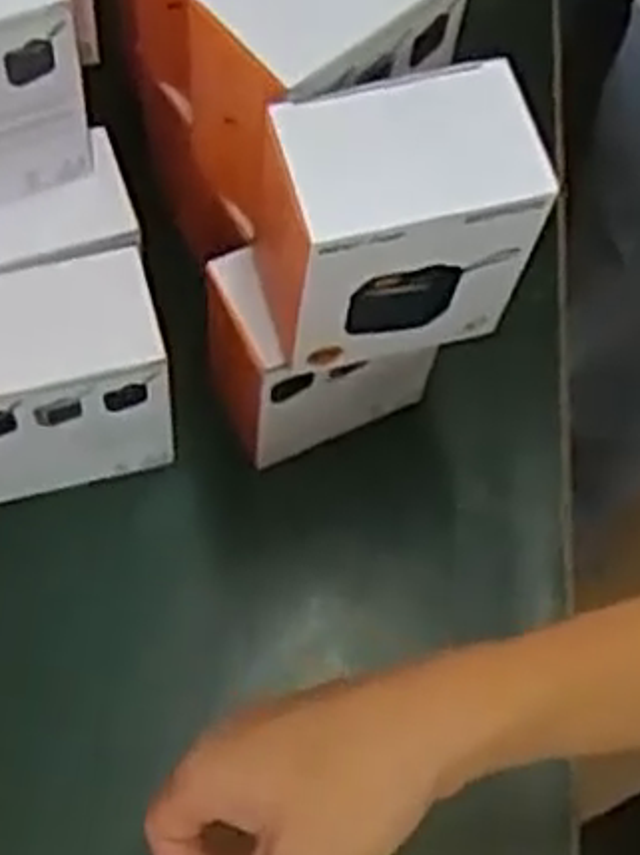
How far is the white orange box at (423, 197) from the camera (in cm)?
55.0
